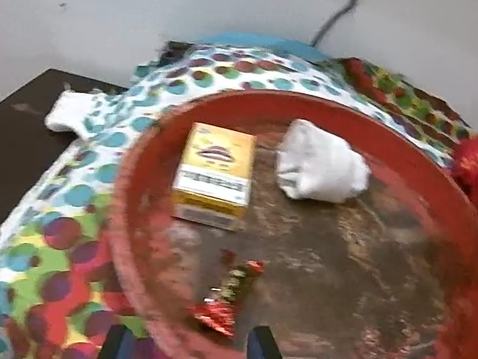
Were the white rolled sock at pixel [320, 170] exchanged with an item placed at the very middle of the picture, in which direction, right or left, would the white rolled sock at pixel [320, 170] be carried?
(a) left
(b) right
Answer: a
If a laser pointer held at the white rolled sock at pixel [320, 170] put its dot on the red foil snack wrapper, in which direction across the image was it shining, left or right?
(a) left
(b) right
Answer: a
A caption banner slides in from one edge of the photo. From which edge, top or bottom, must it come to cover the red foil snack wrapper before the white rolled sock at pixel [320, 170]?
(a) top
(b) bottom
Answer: b
